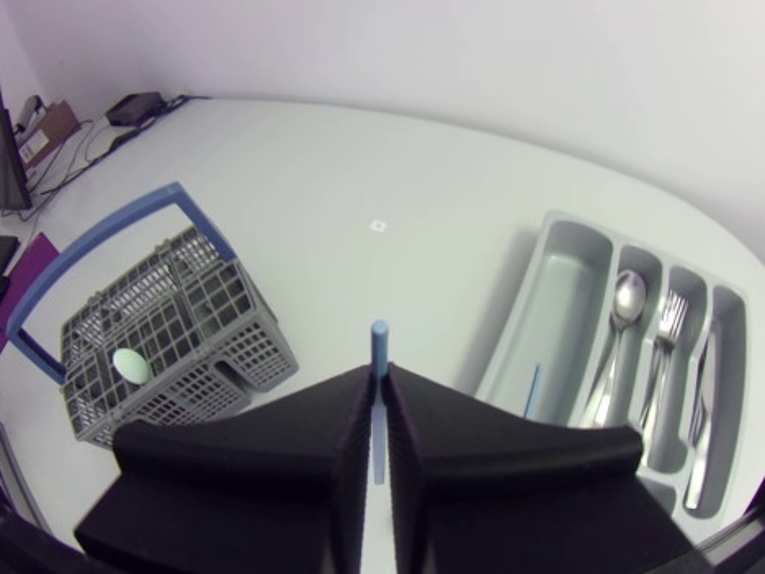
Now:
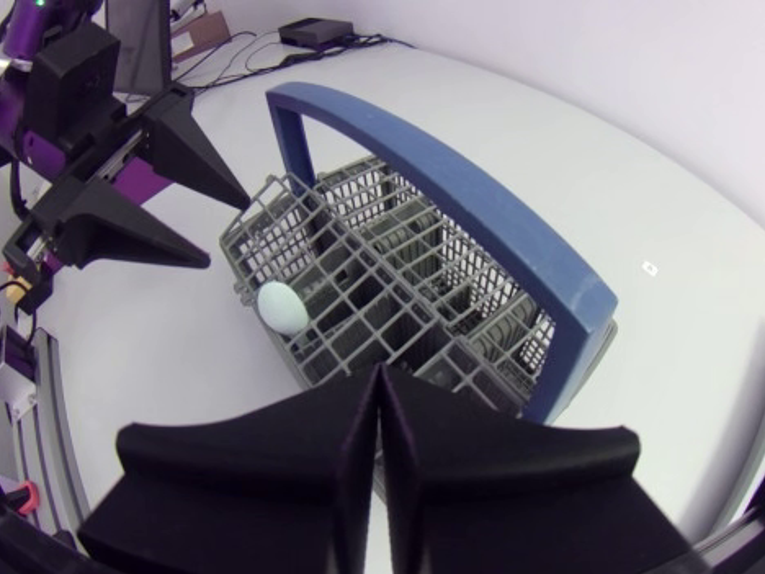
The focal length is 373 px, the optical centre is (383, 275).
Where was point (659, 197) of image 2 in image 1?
[399, 160]
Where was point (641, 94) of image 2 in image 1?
[379, 75]
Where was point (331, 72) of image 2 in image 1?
[147, 146]
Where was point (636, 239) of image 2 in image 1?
[367, 206]
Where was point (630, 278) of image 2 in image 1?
[356, 242]
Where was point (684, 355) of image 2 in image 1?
[412, 287]
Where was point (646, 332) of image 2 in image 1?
[371, 280]
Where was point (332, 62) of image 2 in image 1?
[147, 135]
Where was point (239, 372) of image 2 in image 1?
hidden
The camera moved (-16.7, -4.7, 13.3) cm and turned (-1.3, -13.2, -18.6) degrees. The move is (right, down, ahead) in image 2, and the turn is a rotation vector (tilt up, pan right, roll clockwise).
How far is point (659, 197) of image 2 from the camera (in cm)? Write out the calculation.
In image 1: (399, 160)
Lens distortion: too large to triangulate
Depth by eye ≈ 39.1 cm
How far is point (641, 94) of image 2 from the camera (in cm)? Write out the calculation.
In image 1: (379, 75)
Lens distortion: too large to triangulate
Depth by eye ≈ 43.4 cm
